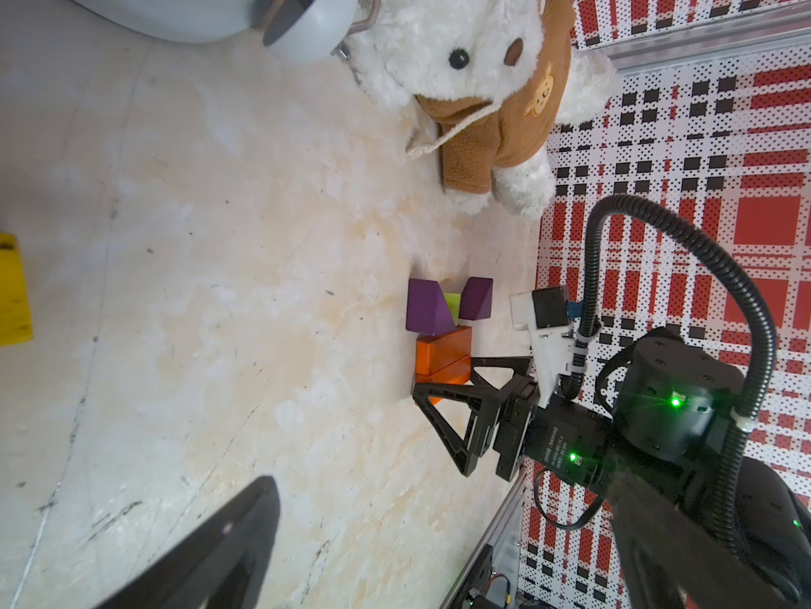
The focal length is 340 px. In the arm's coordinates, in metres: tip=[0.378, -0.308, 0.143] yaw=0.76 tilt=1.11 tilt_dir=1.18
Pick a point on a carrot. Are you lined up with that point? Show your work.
Carrot: pixel (445, 349)
Where the gripper would land if lowered vertically: (199, 409)
Error right in the picture ≈ 0.203 m
Error up in the picture ≈ -0.013 m (as if seen from straight overhead; perspective puts the point's pixel above the landing spot)
Picture right, in the arm's axes = (cos(yaw), sin(yaw)) = (cos(0.76), sin(0.76)) = (0.725, 0.689)
Picture up, in the arm's axes = (-sin(yaw), cos(yaw)) = (-0.689, 0.725)
Move = error right · picture right + error up · picture up = 0.203 · (0.725, 0.689) + (-0.013) · (-0.689, 0.725) = (0.156, 0.130) m
New position = tip + move = (0.378, -0.308) + (0.156, 0.130) = (0.534, -0.178) m
Distance to move = √(0.156² + 0.130²) = 0.203 m
Lined up (within 0.02 m)? 0.203 ≥ 0.02, so no
